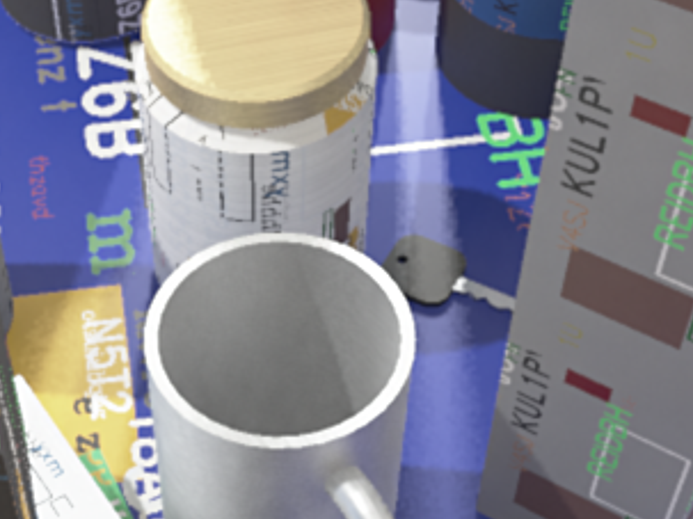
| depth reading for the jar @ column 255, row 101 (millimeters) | 460 |
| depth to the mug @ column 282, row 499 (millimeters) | 410 |
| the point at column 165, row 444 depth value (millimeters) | 420 |
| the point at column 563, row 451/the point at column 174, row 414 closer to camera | point at column 174, row 414 |
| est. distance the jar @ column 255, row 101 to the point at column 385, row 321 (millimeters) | 76 |
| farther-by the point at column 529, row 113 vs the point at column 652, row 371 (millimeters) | 196 |
